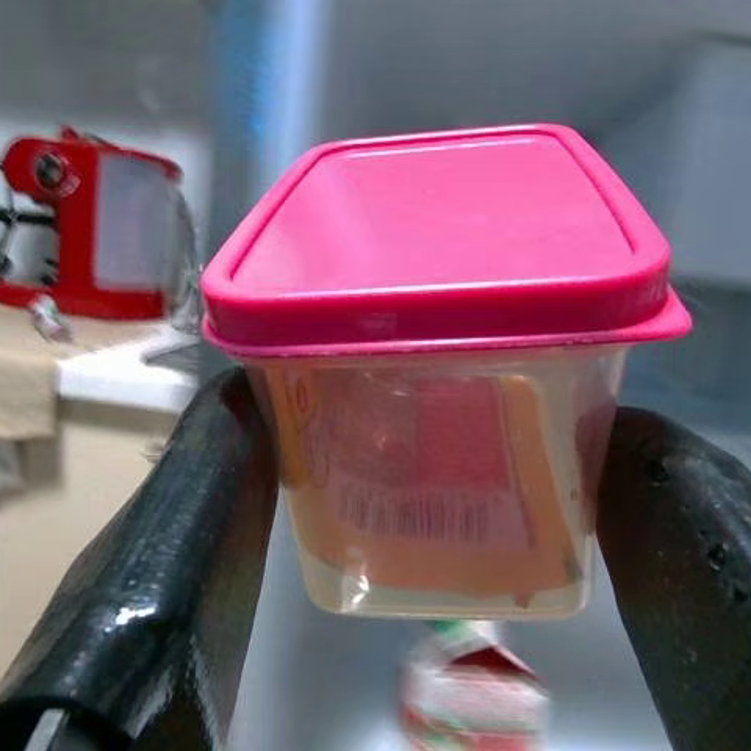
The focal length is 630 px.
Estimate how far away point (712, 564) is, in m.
0.06
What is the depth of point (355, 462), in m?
0.09
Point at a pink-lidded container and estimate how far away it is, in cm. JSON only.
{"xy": [432, 298], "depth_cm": 7.1}
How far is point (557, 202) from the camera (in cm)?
9.7
